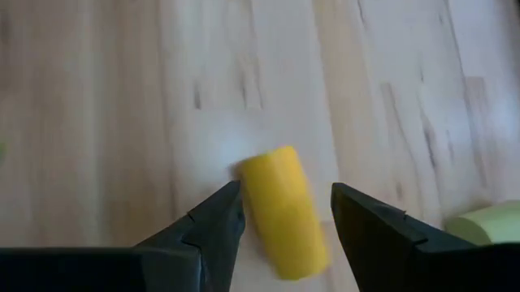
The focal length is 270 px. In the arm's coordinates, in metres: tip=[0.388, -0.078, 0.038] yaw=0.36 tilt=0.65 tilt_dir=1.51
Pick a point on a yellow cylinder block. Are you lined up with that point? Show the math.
Yellow cylinder block: at (284, 212)
Spot straight below the gripper: (271, 195)
Gap right in the picture ≈ 0.007 m
Gap up in the picture ≈ -0.009 m
Picture right, in the arm's axes = (cos(yaw), sin(yaw)) = (cos(0.36), sin(0.36)) = (0.936, 0.352)
Picture up, in the arm's axes = (-sin(yaw), cos(yaw)) = (-0.352, 0.936)
Move = gap right * picture right + gap up * picture up = 0.007 * (0.936, 0.352) + (-0.009) * (-0.352, 0.936) = (0.010, -0.006) m
Target = tip + move = (0.388, -0.078) + (0.010, -0.006) = (0.398, -0.084) m
Length of the move = sqrt(0.010^2 + (-0.006)^2) = 0.012 m
Lined up (within 0.02 m)? 0.012 < 0.02, so yes
